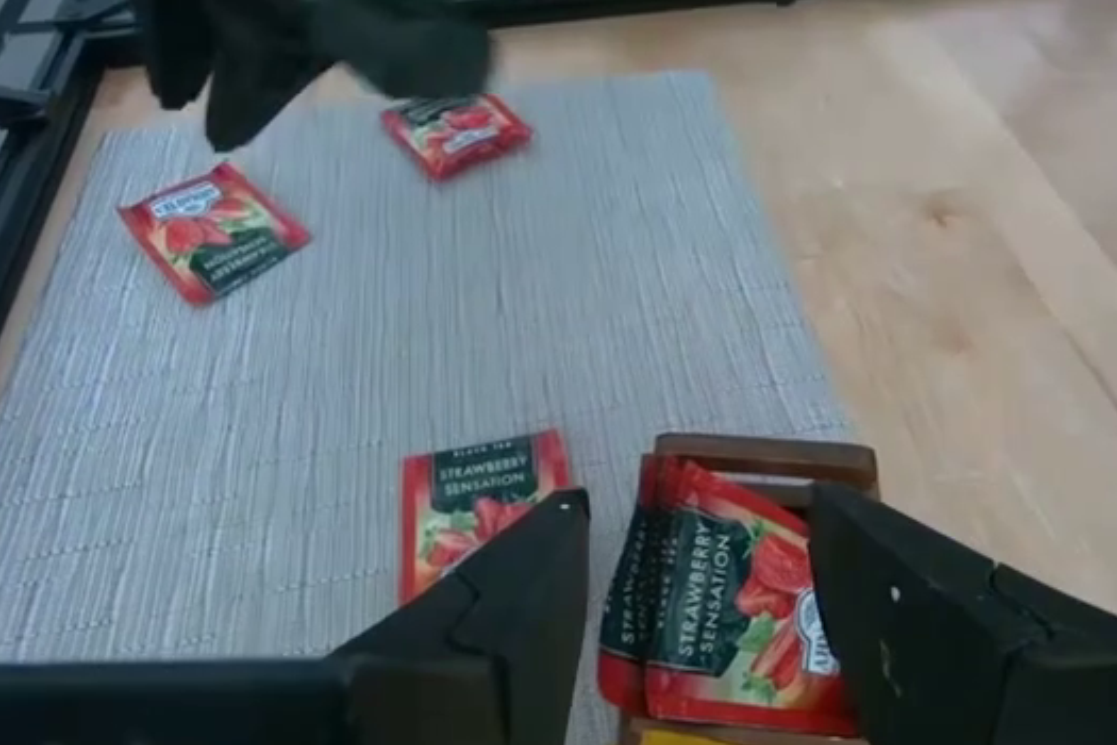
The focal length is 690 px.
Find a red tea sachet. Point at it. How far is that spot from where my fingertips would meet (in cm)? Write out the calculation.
Where the fingertips would meet: pixel (693, 502), depth ≈ 11.0 cm
Red tea sachet: pixel (213, 233), depth ≈ 34.4 cm
Forward = object depth − fingertip depth = 34.4 − 11.0 = 23.4 cm
Right of the fingertips ≈ -21.9 cm
Down from the fingertips ≈ -9.4 cm
Distance = √(forward² + right² + down²) = √(23.4² + (-21.9)² + (-9.4)²) = 33.4 cm
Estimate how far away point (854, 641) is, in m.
0.09
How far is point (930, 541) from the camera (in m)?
0.08
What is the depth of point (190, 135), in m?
0.39
